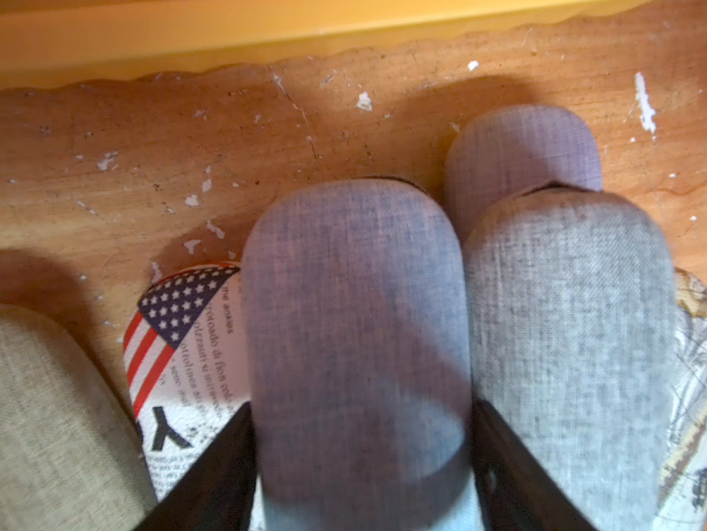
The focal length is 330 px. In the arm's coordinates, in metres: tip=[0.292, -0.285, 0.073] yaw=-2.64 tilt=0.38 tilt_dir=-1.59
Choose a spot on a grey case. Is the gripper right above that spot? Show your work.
Grey case: pixel (567, 328)
Spot straight below the gripper: (361, 419)
Offset right in the picture ≈ 0.051 m
Offset up in the picture ≈ 0.029 m
Picture right, in the arm's axes = (cos(yaw), sin(yaw)) = (cos(-2.64), sin(-2.64)) = (-0.877, -0.481)
Picture up, in the arm's axes = (-sin(yaw), cos(yaw)) = (0.481, -0.877)
Move = offset right * picture right + offset up * picture up = 0.051 * (-0.877, -0.481) + 0.029 * (0.481, -0.877) = (-0.031, -0.050) m
New position = tip + move = (0.292, -0.285) + (-0.031, -0.050) = (0.261, -0.335) m
Distance to move = sqrt((-0.031)^2 + (-0.050)^2) = 0.059 m
Lined up (within 0.02 m)? 0.059 >= 0.02, so no
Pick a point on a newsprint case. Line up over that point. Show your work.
Newsprint case: pixel (189, 355)
Spot straight below the gripper: (361, 419)
Offset right in the picture ≈ -0.053 m
Offset up in the picture ≈ 0.012 m
Picture right, in the arm's axes = (cos(yaw), sin(yaw)) = (cos(-2.64), sin(-2.64)) = (-0.877, -0.481)
Picture up, in the arm's axes = (-sin(yaw), cos(yaw)) = (0.481, -0.877)
Move = offset right * picture right + offset up * picture up = -0.053 * (-0.877, -0.481) + 0.012 * (0.481, -0.877) = (0.052, 0.015) m
New position = tip + move = (0.292, -0.285) + (0.052, 0.015) = (0.344, -0.270) m
Distance to move = sqrt(0.052^2 + 0.015^2) = 0.054 m
Lined up already (within 0.02 m)? 0.054 >= 0.02, so no
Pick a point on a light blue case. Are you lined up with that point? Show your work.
Light blue case: pixel (356, 304)
Spot straight below the gripper: (361, 419)
Offset right in the picture ≈ -0.004 m
Offset up in the picture ≈ 0.037 m
Picture right, in the arm's axes = (cos(yaw), sin(yaw)) = (cos(-2.64), sin(-2.64)) = (-0.877, -0.481)
Picture up, in the arm's axes = (-sin(yaw), cos(yaw)) = (0.481, -0.877)
Move = offset right * picture right + offset up * picture up = -0.004 * (-0.877, -0.481) + 0.037 * (0.481, -0.877) = (0.021, -0.031) m
New position = tip + move = (0.292, -0.285) + (0.021, -0.031) = (0.313, -0.316) m
Distance to move = sqrt(0.021^2 + (-0.031)^2) = 0.037 m
Lined up (within 0.02 m)? 0.037 >= 0.02, so no
